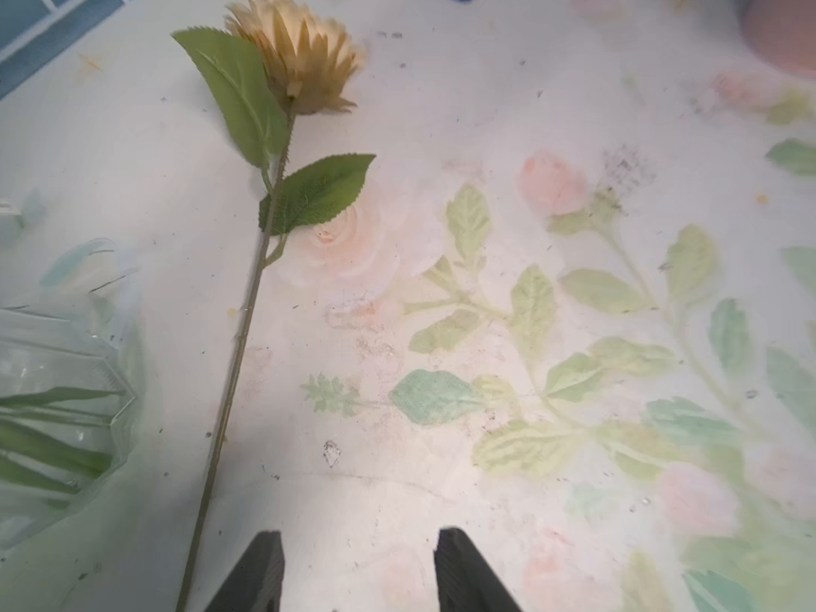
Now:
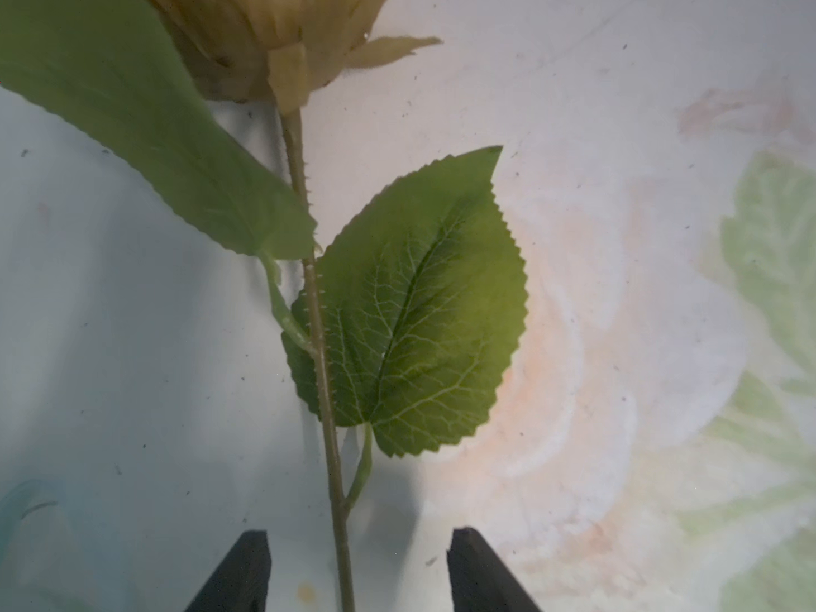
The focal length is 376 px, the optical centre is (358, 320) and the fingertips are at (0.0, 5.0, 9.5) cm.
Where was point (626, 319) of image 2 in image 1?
[405, 228]
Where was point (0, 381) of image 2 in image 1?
[105, 190]
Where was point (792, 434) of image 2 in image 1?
[453, 281]
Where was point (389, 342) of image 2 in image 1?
[305, 204]
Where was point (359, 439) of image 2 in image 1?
[280, 240]
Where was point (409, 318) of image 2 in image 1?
[317, 201]
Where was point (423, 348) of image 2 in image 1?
[318, 210]
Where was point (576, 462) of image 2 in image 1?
[370, 276]
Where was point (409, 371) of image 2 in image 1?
[310, 217]
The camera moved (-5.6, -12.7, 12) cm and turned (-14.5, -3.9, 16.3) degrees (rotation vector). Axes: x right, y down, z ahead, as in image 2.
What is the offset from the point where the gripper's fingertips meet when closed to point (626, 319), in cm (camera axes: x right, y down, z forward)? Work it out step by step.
In image 1: (405, 228)
Lens distortion: small
Corrected for the turn = (405, 228) rotated by (14.5, 3.9, -16.3) degrees = (392, 103)
Parallax in x = 392 - 626 = -234 px
Pixels from centre = 392 - 358 = 34 px
Depth = (focal length * move right - pixels from centre * move ahead) / parallax = (376 * (-5.6) - 34 * 12) / (-234) = (-2105.6 - 408) / (-234) = -2513.6 / (-234) = 10.7 cm
Right of the camera = (x - centre x) * depth / focal length = (626 - 358) * 10.7 / 376 = 7.6 cm
Down from the camera = (y - centre y) * depth / focal length = (319 - 320) * 10.7 / 376 = 0.0 cm
From the fingertips = (right, down, depth) - fingertips = (7.6, 0.0, 10.7) - (0.0, 5.0, 9.5) = (7.6, -5.0, 1.2) cm
Between the fingers? no
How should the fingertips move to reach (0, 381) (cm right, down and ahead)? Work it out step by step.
In image 1: (105, 190)
Lens distortion: small, but non-square pixels can throw off triangulation
Depth by eye ~ 14.6 cm
Right of the camera ~ -13.9 cm
Down from the camera ~ 2.2 cm
From the fingertips = (right, down, depth) - fingertips = (-13.9, 2.2, 14.6) - (0.0, 5.0, 9.5) = (-13.9, -2.8, 5.1) cm
Between the fingers? no
